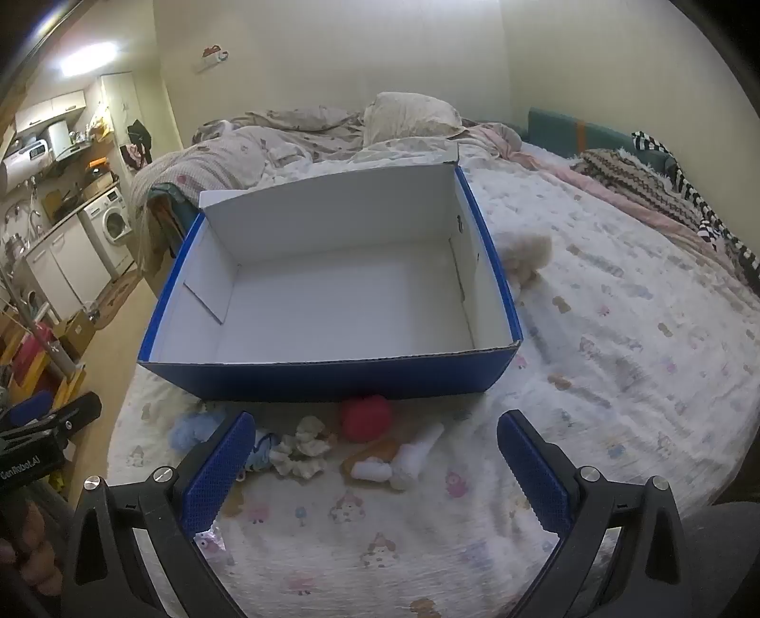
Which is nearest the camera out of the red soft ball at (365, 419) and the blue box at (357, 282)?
red soft ball
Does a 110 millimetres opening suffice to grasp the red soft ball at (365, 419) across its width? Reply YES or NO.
YES
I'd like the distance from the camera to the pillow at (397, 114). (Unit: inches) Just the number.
38.8
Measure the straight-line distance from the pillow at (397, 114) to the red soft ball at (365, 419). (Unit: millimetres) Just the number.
1229
